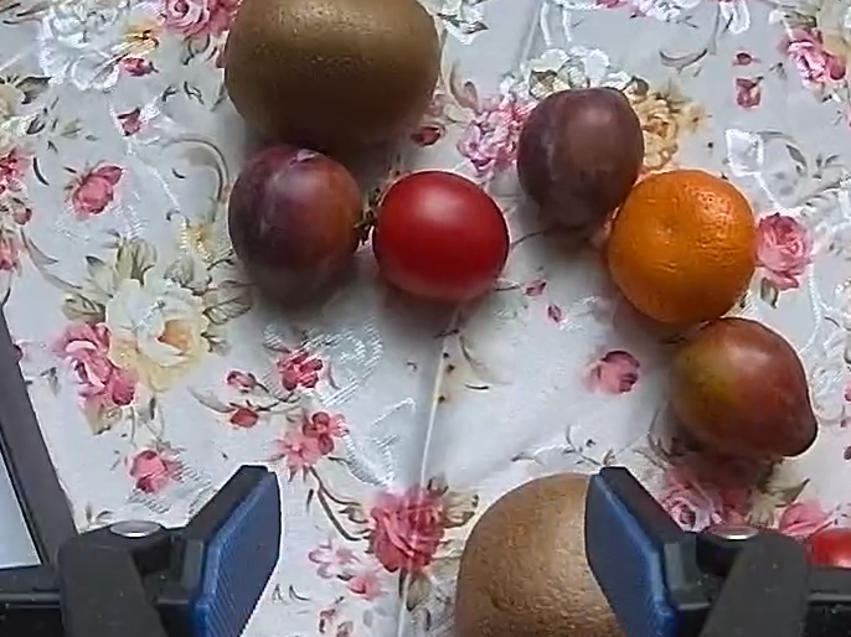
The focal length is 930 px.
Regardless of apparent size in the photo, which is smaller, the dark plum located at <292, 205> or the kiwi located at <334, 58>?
dark plum
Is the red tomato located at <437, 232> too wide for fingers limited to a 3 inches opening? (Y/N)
N
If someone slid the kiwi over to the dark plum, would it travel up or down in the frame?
down
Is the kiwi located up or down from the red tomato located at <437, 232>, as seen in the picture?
up
